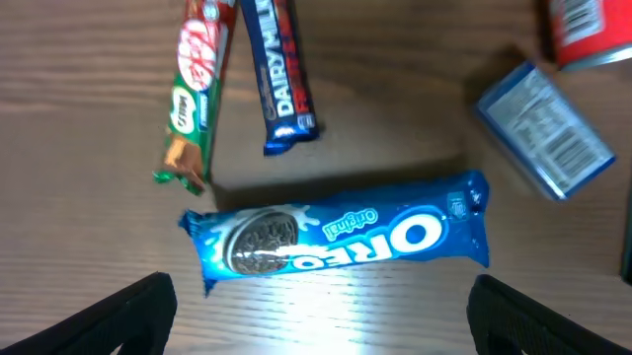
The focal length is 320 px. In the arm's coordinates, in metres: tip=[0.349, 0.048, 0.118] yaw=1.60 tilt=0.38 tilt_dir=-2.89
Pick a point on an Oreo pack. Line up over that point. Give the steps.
Oreo pack: pixel (340, 237)
Going straight down, the gripper lands at: (330, 224)
Gap right in the picture ≈ 0.006 m
Gap up in the picture ≈ -0.007 m
Picture right, in the arm's axes = (cos(yaw), sin(yaw)) = (cos(1.60), sin(1.60)) = (-0.029, 1.000)
Picture up, in the arm's axes = (-sin(yaw), cos(yaw)) = (-1.000, -0.029)
Move = gap right × picture right + gap up × picture up = 0.006 × (-0.029, 1.000) + (-0.007) × (-1.000, -0.029) = (0.007, 0.006) m
Target = tip + move = (0.349, 0.048) + (0.007, 0.006) = (0.356, 0.054) m
Distance to move = √(0.007² + 0.006²) = 0.009 m
Lined up already (within 0.02 m)? 0.009 < 0.02, so yes
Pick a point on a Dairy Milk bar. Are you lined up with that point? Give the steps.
Dairy Milk bar: pixel (286, 73)
Going straight down, the gripper lands at: (330, 224)
Gap right in the picture ≈ -0.028 m
Gap up in the picture ≈ 0.090 m
Picture right, in the arm's axes = (cos(yaw), sin(yaw)) = (cos(1.60), sin(1.60)) = (-0.029, 1.000)
Picture up, in the arm's axes = (-sin(yaw), cos(yaw)) = (-1.000, -0.029)
Move = gap right × picture right + gap up × picture up = -0.028 × (-0.029, 1.000) + 0.090 × (-1.000, -0.029) = (-0.089, -0.031) m
Target = tip + move = (0.349, 0.048) + (-0.089, -0.031) = (0.260, 0.017) m
Distance to move = √((-0.089)² + (-0.031)²) = 0.094 m
Lined up (within 0.02 m)? 0.094 ≥ 0.02, so no
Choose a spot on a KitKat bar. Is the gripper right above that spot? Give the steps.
KitKat bar: pixel (196, 89)
Going straight down, the gripper lands at: (330, 224)
Gap right in the picture ≈ -0.087 m
Gap up in the picture ≈ 0.081 m
Picture right, in the arm's axes = (cos(yaw), sin(yaw)) = (cos(1.60), sin(1.60)) = (-0.029, 1.000)
Picture up, in the arm's axes = (-sin(yaw), cos(yaw)) = (-1.000, -0.029)
Move = gap right × picture right + gap up × picture up = -0.087 × (-0.029, 1.000) + 0.081 × (-1.000, -0.029) = (-0.078, -0.089) m
Target = tip + move = (0.349, 0.048) + (-0.078, -0.089) = (0.271, -0.041) m
Distance to move = √((-0.078)² + (-0.089)²) = 0.118 m
Lined up (within 0.02 m)? 0.118 ≥ 0.02, so no
